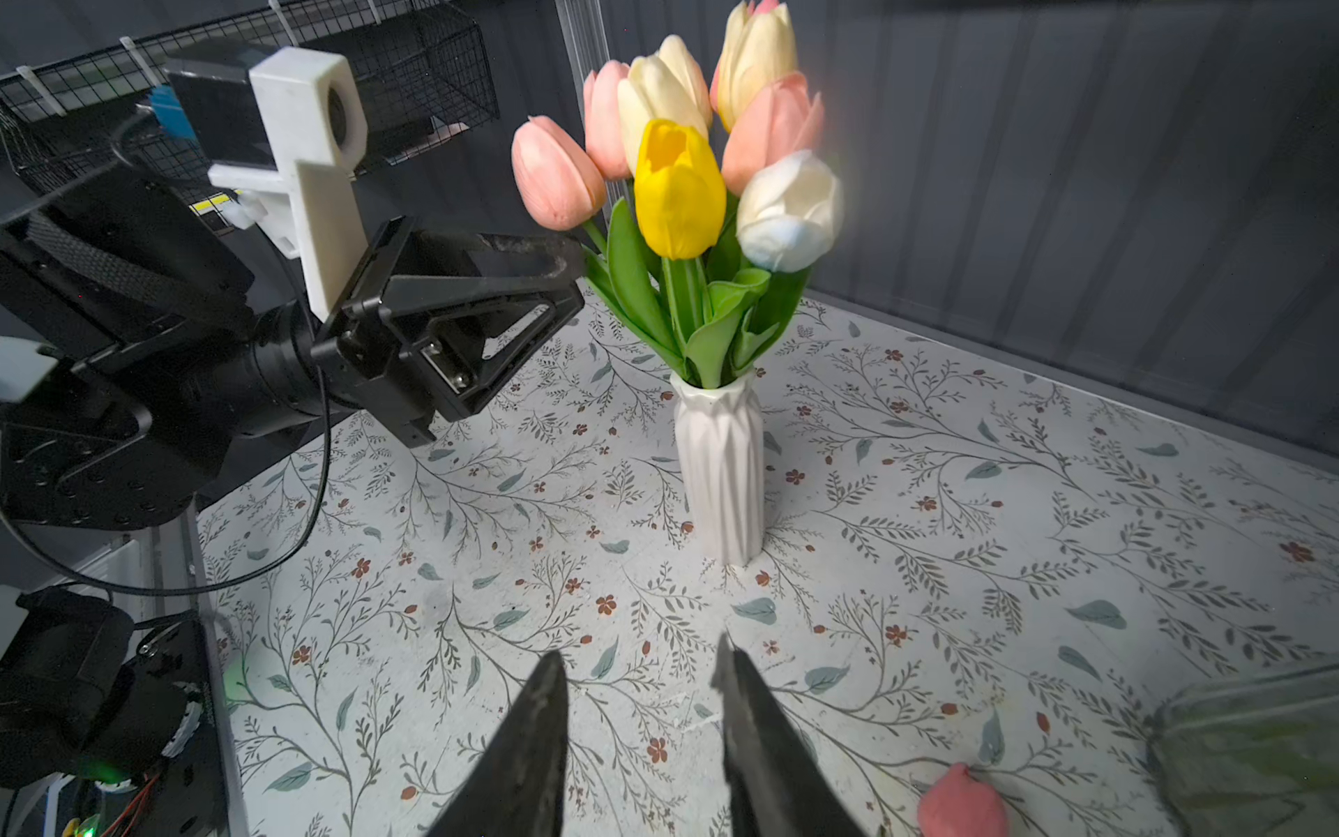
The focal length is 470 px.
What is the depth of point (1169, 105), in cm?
32.8
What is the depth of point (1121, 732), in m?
0.275
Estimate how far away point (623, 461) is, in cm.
49.1
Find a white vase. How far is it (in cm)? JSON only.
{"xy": [718, 416], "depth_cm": 28.6}
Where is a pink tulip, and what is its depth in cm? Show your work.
Pixel: (560, 181)
Edges: (522, 199), (581, 149)
Apparent span = sqrt((581 - 522)^2 + (199 - 149)^2) = 77 px
Real span ≈ 3.2 cm
Depth = focal length * real span / apparent span = 470 * 3.2 / 77 = 19.5 cm
